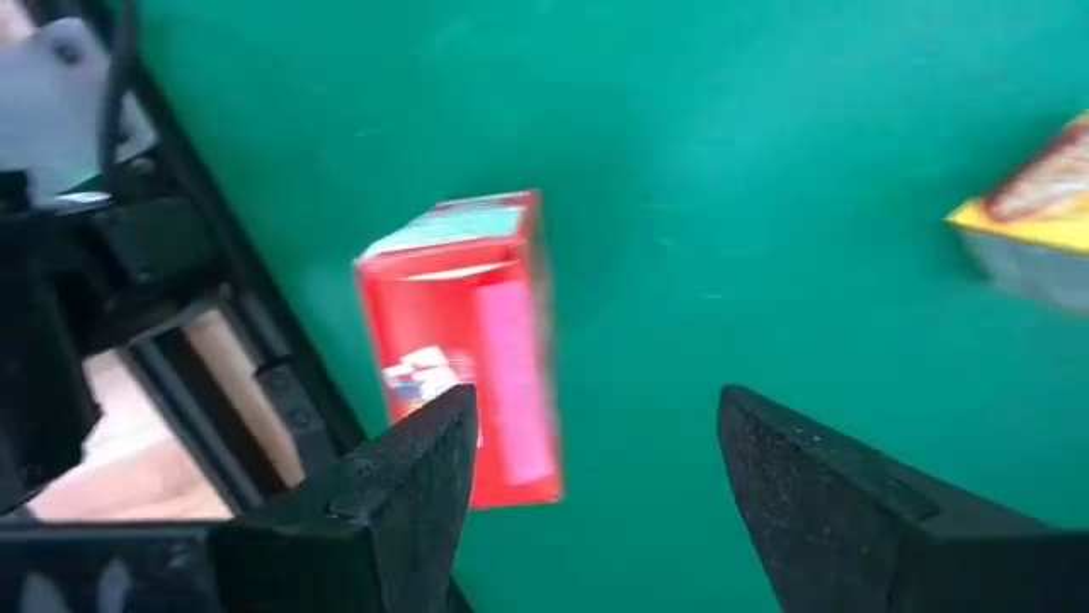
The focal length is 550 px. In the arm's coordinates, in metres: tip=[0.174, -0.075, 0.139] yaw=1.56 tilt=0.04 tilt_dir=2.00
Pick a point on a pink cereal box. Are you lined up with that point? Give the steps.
Pink cereal box: pixel (468, 349)
Going straight down, the gripper lands at: (561, 249)
Error right in the picture ~ -0.028 m
Error up in the picture ~ 0.002 m
Picture right, in the arm's axes = (cos(yaw), sin(yaw)) = (cos(1.56), sin(1.56)) = (0.011, 1.000)
Picture up, in the arm's axes = (-sin(yaw), cos(yaw)) = (-1.000, 0.011)
Move = error right * picture right + error up * picture up = -0.028 * (0.011, 1.000) + 0.002 * (-1.000, 0.011) = (-0.002, -0.028) m
New position = tip + move = (0.174, -0.075) + (-0.002, -0.028) = (0.172, -0.103) m
Length of the move = sqrt((-0.002)**2 + (-0.028)**2) = 0.028 m
Lined up (within 0.02 m)? 0.028 >= 0.02, so no
